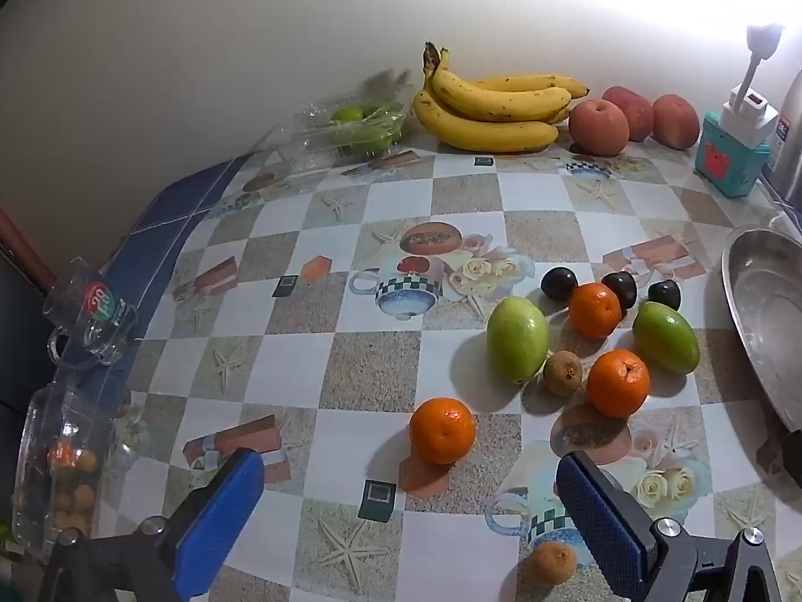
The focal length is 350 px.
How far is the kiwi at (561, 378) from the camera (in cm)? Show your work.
Actual size ≈ 2.8 cm
Opposite edges: (558, 398), (566, 350)
Apparent size = sqrt((566 - 558)^2 + (398 - 350)^2) = 49 px
Depth = focal length * actual size / apparent size = 350 * 2.8 / 49 = 20.0 cm
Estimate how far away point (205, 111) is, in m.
0.43
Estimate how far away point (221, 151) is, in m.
0.49
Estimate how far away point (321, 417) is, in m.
0.23
